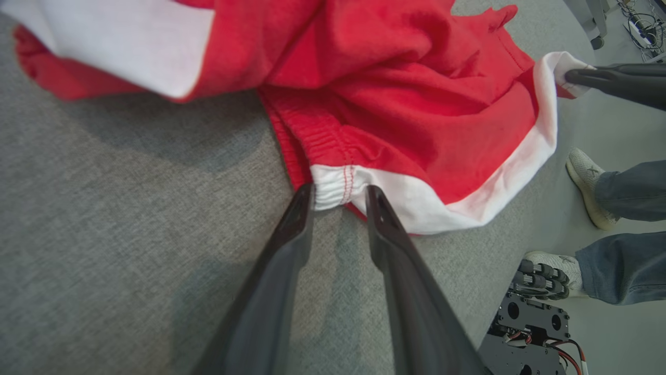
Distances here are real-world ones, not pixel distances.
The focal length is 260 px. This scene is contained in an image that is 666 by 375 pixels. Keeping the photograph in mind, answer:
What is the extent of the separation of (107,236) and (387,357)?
122mm

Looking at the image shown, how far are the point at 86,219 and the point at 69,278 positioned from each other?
0.063 ft

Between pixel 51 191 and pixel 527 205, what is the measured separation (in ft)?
0.87

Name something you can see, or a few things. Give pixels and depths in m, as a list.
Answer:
- waistband (333, 187): 0.109 m

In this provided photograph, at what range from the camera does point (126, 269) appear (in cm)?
8.2

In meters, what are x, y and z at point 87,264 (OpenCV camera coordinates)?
(-0.080, 0.028, 0.078)

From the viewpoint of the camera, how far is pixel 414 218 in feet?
0.39

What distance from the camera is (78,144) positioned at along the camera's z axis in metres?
0.09

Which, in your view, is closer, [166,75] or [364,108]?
[166,75]

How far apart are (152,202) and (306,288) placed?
6.7 cm

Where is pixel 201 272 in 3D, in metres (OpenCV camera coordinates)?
(-0.047, 0.034, 0.090)

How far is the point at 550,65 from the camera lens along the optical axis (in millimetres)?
174

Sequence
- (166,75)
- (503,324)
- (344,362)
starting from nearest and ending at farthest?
(166,75) < (344,362) < (503,324)

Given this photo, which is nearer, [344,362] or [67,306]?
[67,306]

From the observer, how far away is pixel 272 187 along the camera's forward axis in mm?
107

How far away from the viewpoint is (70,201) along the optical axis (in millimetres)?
80

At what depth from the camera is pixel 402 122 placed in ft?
0.38

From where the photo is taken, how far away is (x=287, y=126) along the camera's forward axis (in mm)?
111
